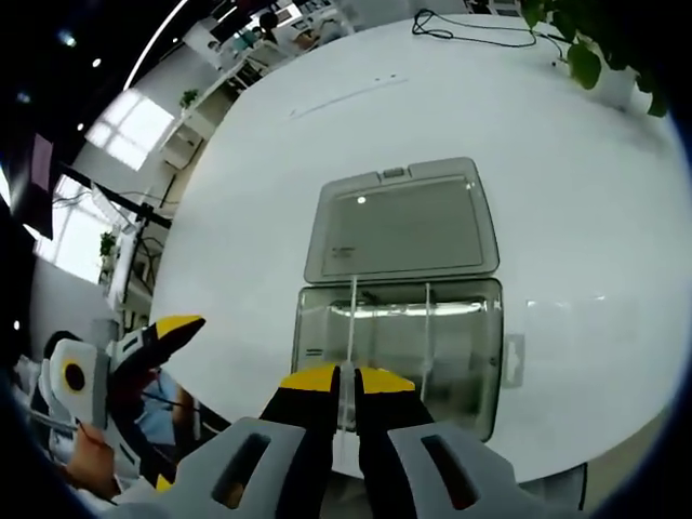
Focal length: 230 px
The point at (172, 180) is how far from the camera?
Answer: 3565mm
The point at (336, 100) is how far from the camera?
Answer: 362mm
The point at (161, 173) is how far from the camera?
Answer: 3265mm
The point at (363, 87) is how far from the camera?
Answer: 342mm
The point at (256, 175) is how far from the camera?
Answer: 384mm
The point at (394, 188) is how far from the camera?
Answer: 210mm
